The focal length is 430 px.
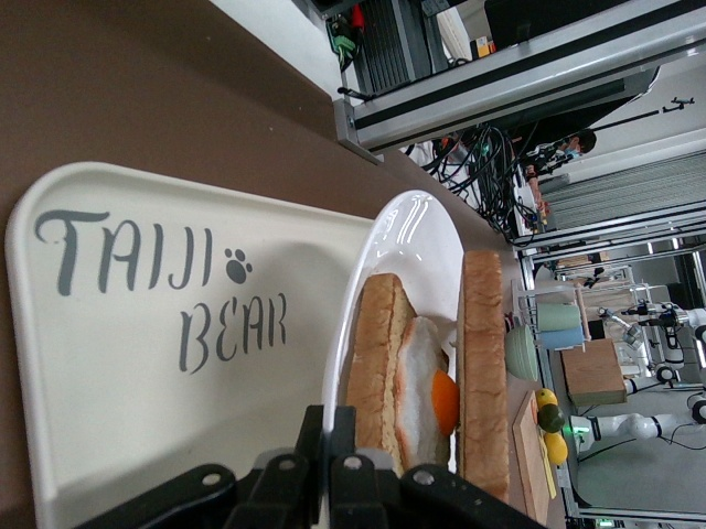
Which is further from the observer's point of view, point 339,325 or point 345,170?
point 345,170

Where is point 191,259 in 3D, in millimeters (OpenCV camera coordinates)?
(-78, -5, 201)

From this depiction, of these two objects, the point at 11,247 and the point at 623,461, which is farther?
the point at 623,461

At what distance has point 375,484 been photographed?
0.357 ft

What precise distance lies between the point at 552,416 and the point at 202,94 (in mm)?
1098

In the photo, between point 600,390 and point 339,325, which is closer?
point 339,325

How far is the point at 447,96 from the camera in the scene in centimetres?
36.0

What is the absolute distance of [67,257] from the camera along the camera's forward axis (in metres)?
0.152

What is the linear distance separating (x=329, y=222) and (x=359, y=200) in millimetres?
76

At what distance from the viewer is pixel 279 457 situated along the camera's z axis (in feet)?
0.392

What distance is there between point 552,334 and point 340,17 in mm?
1001

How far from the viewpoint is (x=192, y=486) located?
4.17 inches

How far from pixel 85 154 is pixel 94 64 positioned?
0.139 feet

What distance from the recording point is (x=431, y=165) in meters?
0.644

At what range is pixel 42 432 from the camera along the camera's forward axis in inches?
5.26

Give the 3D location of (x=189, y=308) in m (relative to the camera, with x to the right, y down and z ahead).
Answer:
(-0.077, 0.018, 0.195)

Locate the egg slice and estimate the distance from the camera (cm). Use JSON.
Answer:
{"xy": [425, 386], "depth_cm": 20.0}

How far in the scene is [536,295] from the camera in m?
1.173
